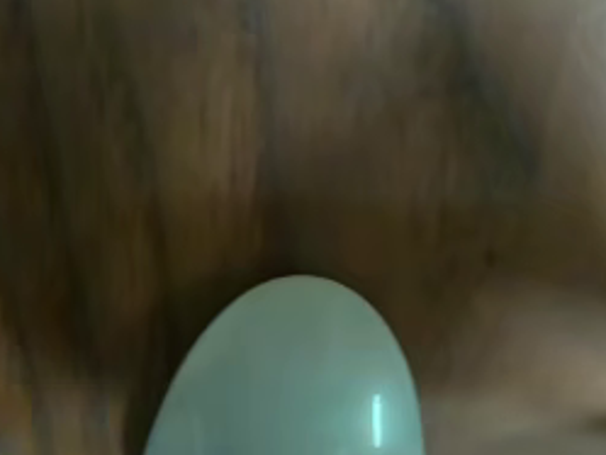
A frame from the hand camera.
Operator: Looking at this photo, what's the depth of pixel (429, 307)? (Unit: inches) Tell me briefly.
Robot: Pixel (429, 307) sits 3.5 inches from the camera.
Operator: What is the Euclidean distance between pixel (135, 354) and pixel (543, 154)? (Unit: inches) Tell me briefly.
Robot: Pixel (135, 354) and pixel (543, 154) sit about 2.0 inches from each other.
Operator: Distance of pixel (543, 154) from the lens? (Unit: inches) Tell me briefly.
Robot: From the viewpoint of this photo, pixel (543, 154) is 3.1 inches away.
Operator: Compared with pixel (135, 354), is pixel (127, 18) closer to the camera?
Robot: Yep.
Operator: Less than 4 inches from the camera: is that where pixel (110, 40) is?
Robot: Yep.
Operator: Pixel (191, 113) is how far from the camera? (Unit: inches) Tell me briefly.
Robot: The distance between the lens and pixel (191, 113) is 3.1 inches.
Operator: How much distance lies between pixel (110, 40) and pixel (492, 290), point to point? (Unit: inches) Tell me briefly.
Robot: A string stretched from pixel (110, 40) to pixel (492, 290) would measure 1.9 inches.
Operator: Measure how far pixel (191, 113) and pixel (429, 307) are from each other. (Unit: inches) Tell me briefly.
Robot: From pixel (191, 113) to pixel (429, 307) it is 1.3 inches.
